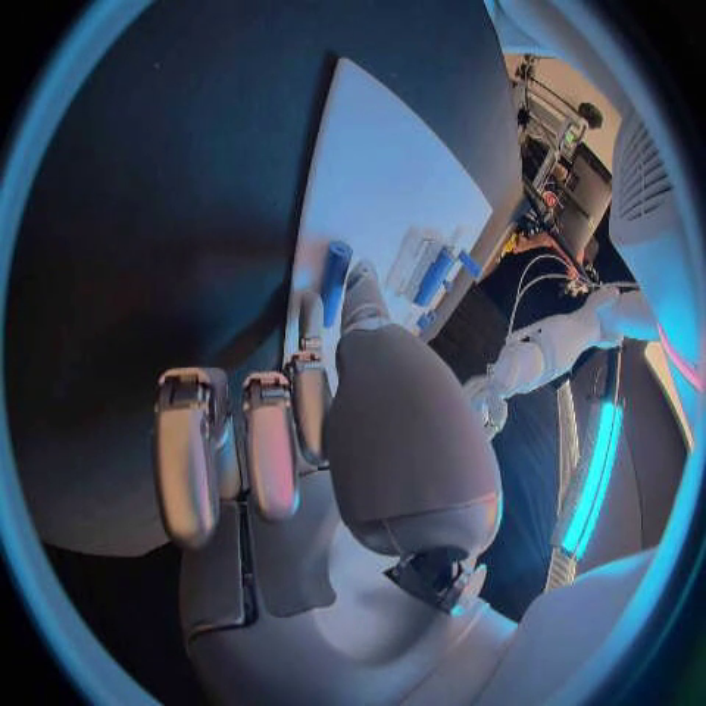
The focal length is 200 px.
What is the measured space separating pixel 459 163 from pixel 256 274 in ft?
0.63

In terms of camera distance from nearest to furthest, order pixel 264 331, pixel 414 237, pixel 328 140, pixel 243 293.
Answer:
pixel 328 140, pixel 243 293, pixel 264 331, pixel 414 237

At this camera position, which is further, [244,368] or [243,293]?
[244,368]

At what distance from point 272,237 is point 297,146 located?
37mm

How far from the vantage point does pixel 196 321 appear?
0.08 m

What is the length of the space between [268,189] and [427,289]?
0.19 m

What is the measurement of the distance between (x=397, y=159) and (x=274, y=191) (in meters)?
0.08

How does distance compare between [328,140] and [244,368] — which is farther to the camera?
[244,368]

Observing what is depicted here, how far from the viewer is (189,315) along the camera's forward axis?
0.08m

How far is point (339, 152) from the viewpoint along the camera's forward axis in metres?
0.08

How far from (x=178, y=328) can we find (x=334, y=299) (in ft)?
0.31

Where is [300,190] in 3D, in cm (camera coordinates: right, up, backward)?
(-2.2, 6.1, -8.0)

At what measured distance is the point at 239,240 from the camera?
75 mm

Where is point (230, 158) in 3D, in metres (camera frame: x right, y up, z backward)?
(-0.043, 0.056, -0.051)

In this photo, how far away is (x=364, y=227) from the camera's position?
0.12 meters

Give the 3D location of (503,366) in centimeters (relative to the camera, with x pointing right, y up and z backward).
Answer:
(32.4, -2.7, -33.7)

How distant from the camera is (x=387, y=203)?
0.392ft

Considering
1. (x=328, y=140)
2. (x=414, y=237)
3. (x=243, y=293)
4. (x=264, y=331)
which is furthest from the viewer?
(x=414, y=237)

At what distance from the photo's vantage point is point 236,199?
0.207 feet

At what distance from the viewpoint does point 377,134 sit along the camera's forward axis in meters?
0.08

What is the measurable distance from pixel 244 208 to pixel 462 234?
0.967ft

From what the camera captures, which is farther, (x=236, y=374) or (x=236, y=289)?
(x=236, y=374)

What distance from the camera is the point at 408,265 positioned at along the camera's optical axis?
17.3 cm
